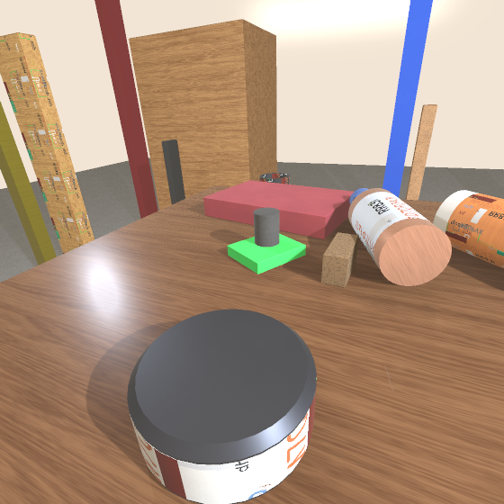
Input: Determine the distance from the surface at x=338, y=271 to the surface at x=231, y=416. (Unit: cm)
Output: 16.2
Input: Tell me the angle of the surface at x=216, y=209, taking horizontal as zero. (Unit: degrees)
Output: 90
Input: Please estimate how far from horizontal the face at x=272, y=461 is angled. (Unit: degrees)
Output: 90
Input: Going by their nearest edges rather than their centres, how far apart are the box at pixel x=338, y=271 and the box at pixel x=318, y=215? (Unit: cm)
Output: 4.6
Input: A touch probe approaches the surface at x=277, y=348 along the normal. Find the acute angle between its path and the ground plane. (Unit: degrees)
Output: 90
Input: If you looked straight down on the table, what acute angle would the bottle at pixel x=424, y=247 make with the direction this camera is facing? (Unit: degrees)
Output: 5
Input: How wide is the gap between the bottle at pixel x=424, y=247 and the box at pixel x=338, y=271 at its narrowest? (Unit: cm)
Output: 0.5
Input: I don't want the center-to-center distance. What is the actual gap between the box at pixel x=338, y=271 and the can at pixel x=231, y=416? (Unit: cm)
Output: 9.6
